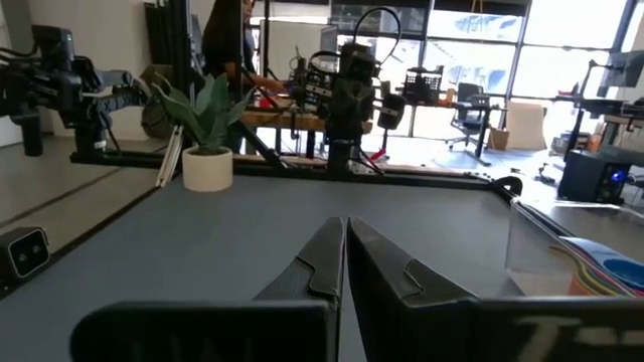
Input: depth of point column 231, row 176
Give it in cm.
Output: About 66.3 centimetres from the camera.
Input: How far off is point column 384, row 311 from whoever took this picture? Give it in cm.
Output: Its depth is about 6.5 centimetres.
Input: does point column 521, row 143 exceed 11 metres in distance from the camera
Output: Nope.
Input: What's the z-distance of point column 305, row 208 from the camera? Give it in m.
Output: The depth is 0.579 metres.
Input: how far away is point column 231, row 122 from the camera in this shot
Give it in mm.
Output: 615 millimetres or so.
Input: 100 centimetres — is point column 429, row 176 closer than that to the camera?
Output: Yep.
